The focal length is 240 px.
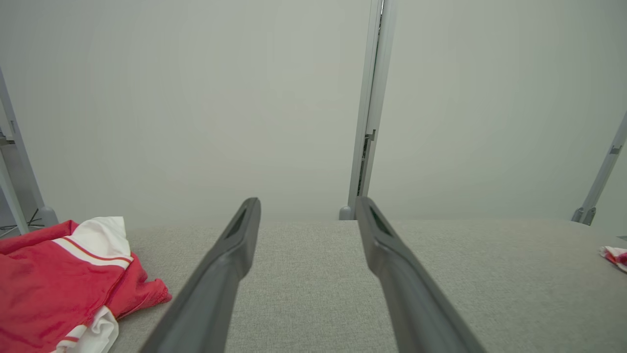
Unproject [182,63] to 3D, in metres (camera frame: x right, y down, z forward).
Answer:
(-0.346, -0.329, 0.620)

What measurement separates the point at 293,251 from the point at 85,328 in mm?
241

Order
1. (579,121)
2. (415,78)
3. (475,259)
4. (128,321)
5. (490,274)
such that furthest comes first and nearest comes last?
1. (579,121)
2. (415,78)
3. (475,259)
4. (490,274)
5. (128,321)

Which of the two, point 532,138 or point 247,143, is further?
point 532,138

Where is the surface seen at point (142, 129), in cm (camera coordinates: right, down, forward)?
(-48.3, -16.5, 66.2)

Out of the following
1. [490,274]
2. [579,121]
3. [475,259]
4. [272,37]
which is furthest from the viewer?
[579,121]

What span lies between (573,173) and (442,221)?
0.86 meters

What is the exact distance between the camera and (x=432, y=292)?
2.47 inches

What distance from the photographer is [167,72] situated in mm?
622

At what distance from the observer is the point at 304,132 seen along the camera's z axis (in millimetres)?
726

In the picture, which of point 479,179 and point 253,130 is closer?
point 253,130

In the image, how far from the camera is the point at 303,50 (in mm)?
649

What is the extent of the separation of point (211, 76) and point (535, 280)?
79.6cm

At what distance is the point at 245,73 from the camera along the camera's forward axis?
65.0 centimetres

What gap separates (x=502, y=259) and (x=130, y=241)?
604 mm

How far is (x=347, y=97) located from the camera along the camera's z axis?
70.7 cm

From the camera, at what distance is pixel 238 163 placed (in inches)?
28.84

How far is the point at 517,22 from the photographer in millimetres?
683

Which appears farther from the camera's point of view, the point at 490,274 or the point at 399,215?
the point at 399,215

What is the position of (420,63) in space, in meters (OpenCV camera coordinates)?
(0.312, -0.366, 0.696)

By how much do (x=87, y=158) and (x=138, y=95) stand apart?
0.810 ft

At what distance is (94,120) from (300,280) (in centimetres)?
73.7

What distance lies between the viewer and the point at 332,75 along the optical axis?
2.236 feet
